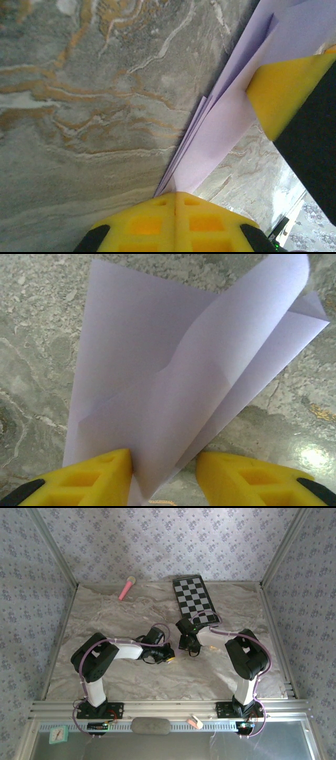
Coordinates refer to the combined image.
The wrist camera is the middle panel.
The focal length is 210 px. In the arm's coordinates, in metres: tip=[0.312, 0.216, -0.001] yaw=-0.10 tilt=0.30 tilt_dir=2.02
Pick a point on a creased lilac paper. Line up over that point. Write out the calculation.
Creased lilac paper: at (157, 359)
Spot straight below the gripper: (170, 457)
Error right in the image ~ -0.003 m
Error up in the image ~ 0.045 m
Image right, in the arm's axes = (cos(yaw), sin(yaw)) = (cos(-0.10), sin(-0.10)) = (0.995, -0.100)
Image up, in the arm's axes = (-sin(yaw), cos(yaw)) = (0.100, 0.995)
Move = error right * image right + error up * image up = -0.003 * (0.995, -0.100) + 0.045 * (0.100, 0.995) = (0.002, 0.045) m
Goal = tip + move = (0.312, 0.216) + (0.002, 0.045) = (0.314, 0.261) m
Length of the move = sqrt(0.002**2 + 0.045**2) = 0.045 m
Lined up already (within 0.02 m)? 0.045 >= 0.02, so no
